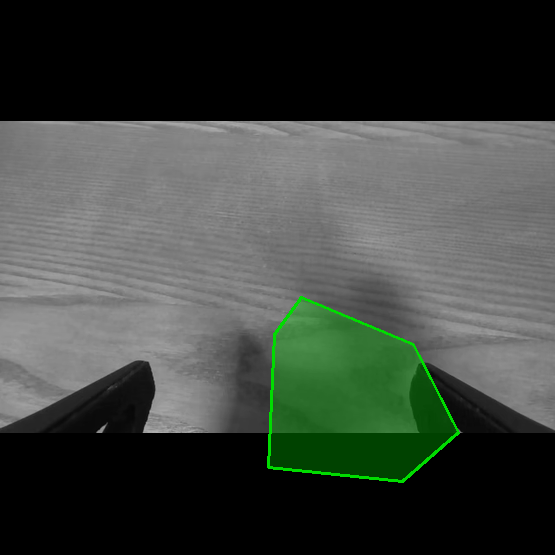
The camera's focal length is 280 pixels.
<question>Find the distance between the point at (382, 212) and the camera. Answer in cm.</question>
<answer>22.3 centimetres</answer>
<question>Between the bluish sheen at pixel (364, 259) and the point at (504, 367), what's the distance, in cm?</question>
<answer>10.6 centimetres</answer>
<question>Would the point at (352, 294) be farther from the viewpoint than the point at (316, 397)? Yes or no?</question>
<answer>yes</answer>
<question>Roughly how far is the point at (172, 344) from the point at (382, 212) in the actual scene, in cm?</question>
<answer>18.4 centimetres</answer>
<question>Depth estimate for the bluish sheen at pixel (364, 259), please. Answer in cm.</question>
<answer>20.4 centimetres</answer>
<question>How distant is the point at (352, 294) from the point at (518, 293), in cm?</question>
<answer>11.2 centimetres</answer>
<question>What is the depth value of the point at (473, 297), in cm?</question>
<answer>18.9 centimetres</answer>
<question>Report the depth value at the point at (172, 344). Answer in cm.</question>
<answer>18.0 centimetres</answer>
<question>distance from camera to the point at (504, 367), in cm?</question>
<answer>16.8 centimetres</answer>
